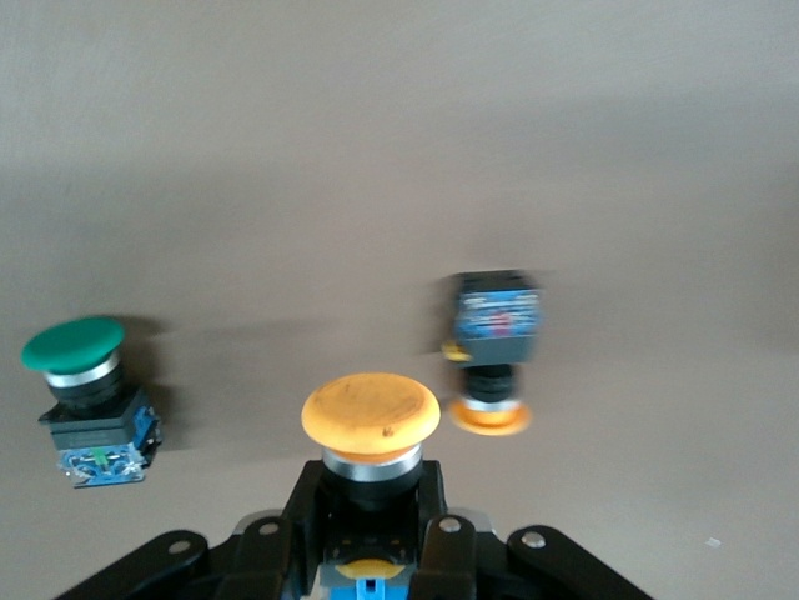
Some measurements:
For the yellow button at pixel (362, 413), the width is 37 mm.
In this image, the depth of the yellow button at pixel (362, 413) is roughly 129 mm.
